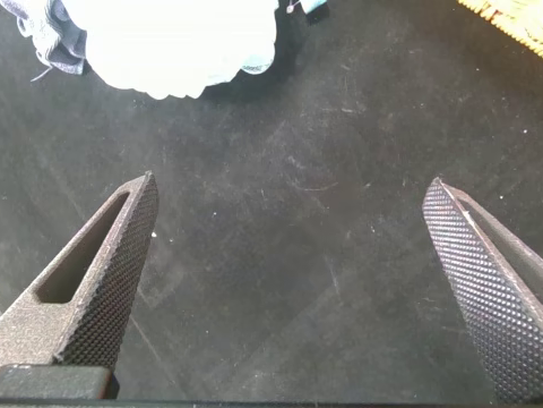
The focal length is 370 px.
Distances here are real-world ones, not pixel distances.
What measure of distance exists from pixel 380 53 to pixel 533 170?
11.7 cm

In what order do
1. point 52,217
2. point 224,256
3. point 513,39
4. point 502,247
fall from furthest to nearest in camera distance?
point 52,217, point 224,256, point 513,39, point 502,247

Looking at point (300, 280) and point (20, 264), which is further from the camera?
point (20, 264)

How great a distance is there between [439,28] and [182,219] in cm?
22.4

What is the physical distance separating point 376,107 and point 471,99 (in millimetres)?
56

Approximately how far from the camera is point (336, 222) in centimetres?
25.2

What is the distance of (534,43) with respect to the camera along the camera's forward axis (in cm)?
21.2

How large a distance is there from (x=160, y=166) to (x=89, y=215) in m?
0.085

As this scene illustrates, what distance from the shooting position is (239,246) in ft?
0.905

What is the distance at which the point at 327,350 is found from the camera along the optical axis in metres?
0.250

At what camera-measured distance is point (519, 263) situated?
98 millimetres

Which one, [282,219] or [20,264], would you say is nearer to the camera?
[282,219]

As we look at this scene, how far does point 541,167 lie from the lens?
21.4 cm

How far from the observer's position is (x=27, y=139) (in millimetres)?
352

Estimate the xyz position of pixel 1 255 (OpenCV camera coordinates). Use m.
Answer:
(-0.273, 0.052, 0.361)

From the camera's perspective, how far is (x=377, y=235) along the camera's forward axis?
24.3 cm

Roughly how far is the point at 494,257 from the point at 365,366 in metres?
0.173

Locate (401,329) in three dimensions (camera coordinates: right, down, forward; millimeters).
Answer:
(83, 80, 236)

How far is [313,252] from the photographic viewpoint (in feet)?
0.842

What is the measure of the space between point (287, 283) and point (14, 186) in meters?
0.293

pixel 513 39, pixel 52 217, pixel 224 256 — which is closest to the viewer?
pixel 513 39

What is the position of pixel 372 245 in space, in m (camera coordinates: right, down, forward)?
(0.067, 0.027, 0.244)
